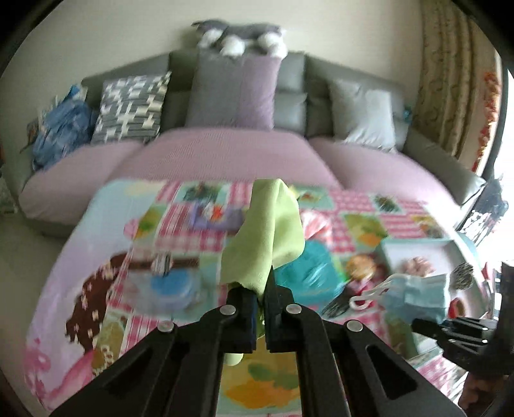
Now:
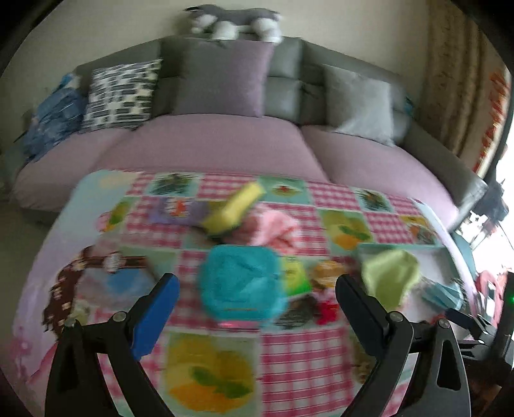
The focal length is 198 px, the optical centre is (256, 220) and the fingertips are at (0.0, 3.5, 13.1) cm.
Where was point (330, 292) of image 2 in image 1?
[364, 282]
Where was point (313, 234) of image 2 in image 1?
[340, 234]
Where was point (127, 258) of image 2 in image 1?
[174, 260]
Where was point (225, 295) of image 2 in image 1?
[297, 283]
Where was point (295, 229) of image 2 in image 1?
[327, 230]
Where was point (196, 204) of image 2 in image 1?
[230, 210]
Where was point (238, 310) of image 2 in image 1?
[309, 295]
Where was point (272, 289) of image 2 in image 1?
[333, 276]
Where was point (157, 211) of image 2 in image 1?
[192, 217]
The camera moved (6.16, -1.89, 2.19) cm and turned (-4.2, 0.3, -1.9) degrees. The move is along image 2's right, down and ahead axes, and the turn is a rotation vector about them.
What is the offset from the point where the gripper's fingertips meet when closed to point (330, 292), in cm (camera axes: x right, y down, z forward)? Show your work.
Match in image 1: (364, 282)
Lens distortion: too large to triangulate
Estimated depth: about 24.4 cm
Right of the camera: about 10.1 cm
Down from the camera: about 9.8 cm
From the fingertips = (right, down, depth) - fingertips = (10.1, 9.8, 24.4) - (0.0, 3.5, 13.1) = (10.1, 6.3, 11.3) cm
Between the fingers? no
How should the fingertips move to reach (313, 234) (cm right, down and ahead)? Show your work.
Match in image 1: (340, 234)
Lens distortion: too large to triangulate
Estimated depth: about 34.7 cm
Right of the camera: about 10.4 cm
Down from the camera: about 2.5 cm
From the fingertips = (right, down, depth) - fingertips = (10.4, 2.5, 34.7) - (0.0, 3.5, 13.1) = (10.4, -1.0, 21.6) cm
Between the fingers? no
